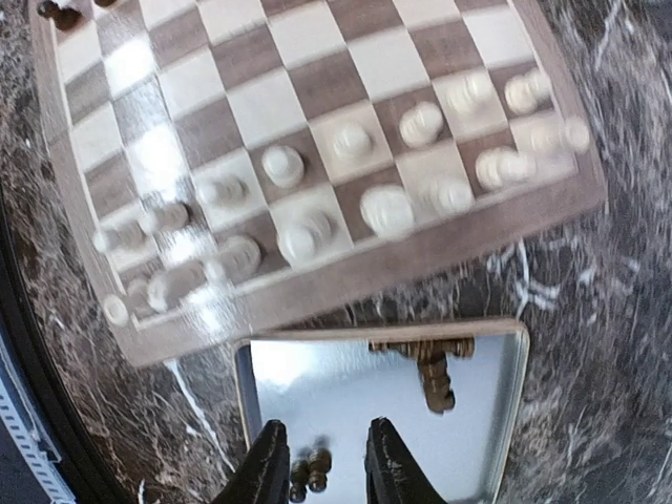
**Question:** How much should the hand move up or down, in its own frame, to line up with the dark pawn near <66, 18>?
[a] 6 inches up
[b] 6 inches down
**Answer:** [a] 6 inches up

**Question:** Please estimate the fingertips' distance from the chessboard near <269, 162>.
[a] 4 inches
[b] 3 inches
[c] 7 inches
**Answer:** [a] 4 inches

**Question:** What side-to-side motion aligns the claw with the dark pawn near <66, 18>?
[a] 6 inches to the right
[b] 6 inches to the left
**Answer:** [b] 6 inches to the left

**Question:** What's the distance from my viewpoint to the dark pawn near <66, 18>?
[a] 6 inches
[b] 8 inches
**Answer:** [a] 6 inches

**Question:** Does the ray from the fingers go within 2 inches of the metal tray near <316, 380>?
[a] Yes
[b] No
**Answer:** [b] No

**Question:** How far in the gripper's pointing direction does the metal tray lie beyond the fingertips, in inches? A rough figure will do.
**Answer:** 3 inches

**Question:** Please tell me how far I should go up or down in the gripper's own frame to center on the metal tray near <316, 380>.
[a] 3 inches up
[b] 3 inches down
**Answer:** [b] 3 inches down

